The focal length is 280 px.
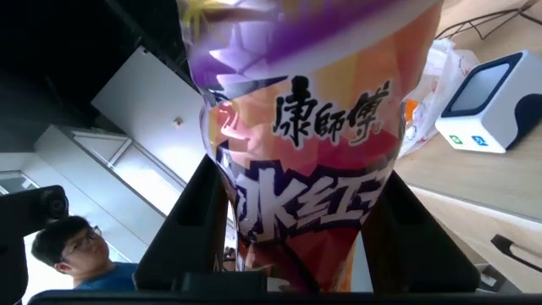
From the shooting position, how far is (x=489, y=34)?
61.1 centimetres

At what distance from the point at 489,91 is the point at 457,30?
0.55 m

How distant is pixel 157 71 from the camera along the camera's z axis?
3526 millimetres

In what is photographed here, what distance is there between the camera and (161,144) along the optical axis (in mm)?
3554

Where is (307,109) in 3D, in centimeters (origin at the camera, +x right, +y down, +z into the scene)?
(0.8, -1.0, 6.2)

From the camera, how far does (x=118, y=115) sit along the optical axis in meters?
3.57

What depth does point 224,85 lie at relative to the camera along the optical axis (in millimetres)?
64

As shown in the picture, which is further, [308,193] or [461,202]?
[461,202]

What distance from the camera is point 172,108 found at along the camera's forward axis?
354.2 cm

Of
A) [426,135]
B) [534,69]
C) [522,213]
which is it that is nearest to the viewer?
[522,213]

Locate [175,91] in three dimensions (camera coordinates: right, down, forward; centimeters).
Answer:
(-121.5, -80.5, 355.2)

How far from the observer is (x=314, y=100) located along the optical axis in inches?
2.40

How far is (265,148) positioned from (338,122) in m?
0.02

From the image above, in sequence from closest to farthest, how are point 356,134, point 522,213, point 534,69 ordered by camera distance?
point 356,134, point 522,213, point 534,69

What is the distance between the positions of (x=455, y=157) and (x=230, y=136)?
44.5cm

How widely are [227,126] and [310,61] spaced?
2.5cm

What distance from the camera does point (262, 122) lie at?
0.06 meters

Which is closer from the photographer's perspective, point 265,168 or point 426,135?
point 265,168

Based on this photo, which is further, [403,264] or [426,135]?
[426,135]

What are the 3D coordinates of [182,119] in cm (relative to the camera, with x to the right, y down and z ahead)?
(-112.5, -44.3, 354.9)

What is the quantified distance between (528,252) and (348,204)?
357 millimetres

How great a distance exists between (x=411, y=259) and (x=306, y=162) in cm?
3.7

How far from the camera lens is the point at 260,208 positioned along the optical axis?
0.255 ft
